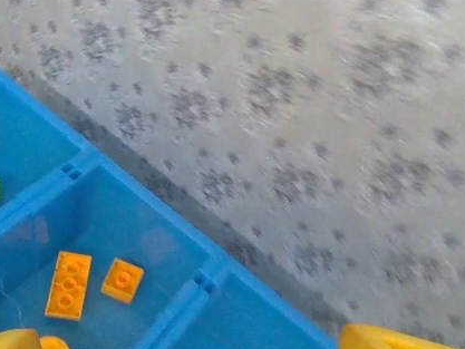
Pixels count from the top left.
**The orange-yellow brick at <65, 304> — how long is it? Report lengths in inches. Tell me briefly.**
Roughly 2.5 in.

**To pick up the orange-yellow brick at <65, 304>, how wide is it across? Report lengths in inches. Tell me briefly.**
Probably around 1.3 in.

**Guess how far the orange-yellow brick at <65, 304> is from the lens. Report lengths in inches. Tell me briefly.**
Approximately 16.1 in.

